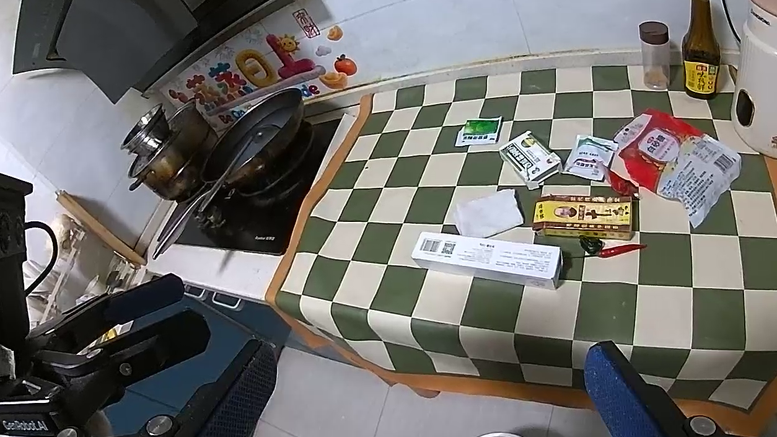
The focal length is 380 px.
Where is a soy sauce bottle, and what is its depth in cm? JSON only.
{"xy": [702, 56], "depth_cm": 48.9}
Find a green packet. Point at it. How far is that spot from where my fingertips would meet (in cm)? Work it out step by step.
Where the fingertips would meet: pixel (432, 340), depth ≈ 12.9 cm
Green packet: pixel (479, 132), depth ≈ 72.5 cm
Ahead = object depth − fingertip depth = 72.5 − 12.9 = 59.6 cm
Right of the fingertips ≈ 9.5 cm
Down from the fingertips ≈ -23.6 cm
Distance = √(ahead² + right² + down²) = √(59.6² + 9.5² + (-23.6)²) = 64.8 cm
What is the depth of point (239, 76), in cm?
100.6
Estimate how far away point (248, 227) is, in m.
0.87
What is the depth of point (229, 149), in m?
0.92
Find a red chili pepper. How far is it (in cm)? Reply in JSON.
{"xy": [630, 247], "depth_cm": 47.6}
